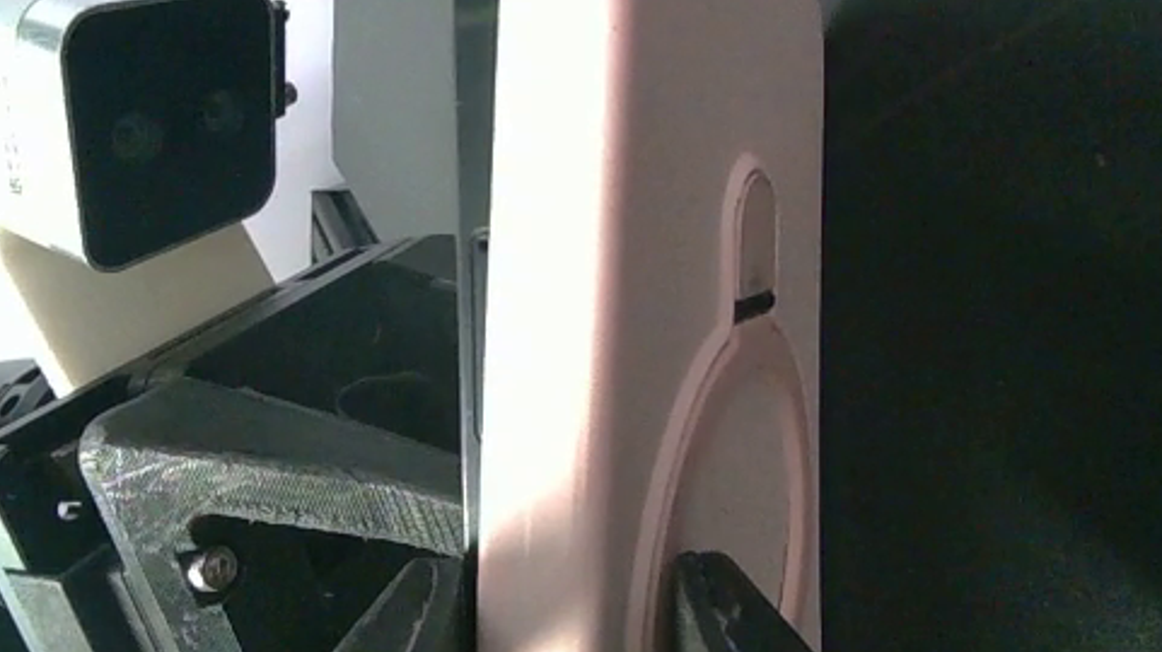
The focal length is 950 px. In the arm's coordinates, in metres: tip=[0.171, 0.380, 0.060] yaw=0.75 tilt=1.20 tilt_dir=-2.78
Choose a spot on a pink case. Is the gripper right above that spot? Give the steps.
Pink case: at (651, 423)
Spot straight below the gripper: (980, 528)
Gap right in the picture ≈ 0.012 m, ignoring height (the point only appears left of the landing spot because of the viewpoint)
Gap up in the picture ≈ 0.022 m
Picture right, in the arm's axes = (cos(yaw), sin(yaw)) = (cos(0.75), sin(0.75)) = (0.732, 0.682)
Picture up, in the arm's axes = (-sin(yaw), cos(yaw)) = (-0.682, 0.732)
Move = gap right * picture right + gap up * picture up = 0.012 * (0.732, 0.682) + 0.022 * (-0.682, 0.732) = (-0.006, 0.024) m
Goal = tip + move = (0.171, 0.380) + (-0.006, 0.024) = (0.165, 0.404) m
Length of the move = sqrt((-0.006)^2 + 0.024^2) = 0.025 m
Lined up (within 0.02 m)? 0.025 >= 0.02, so no
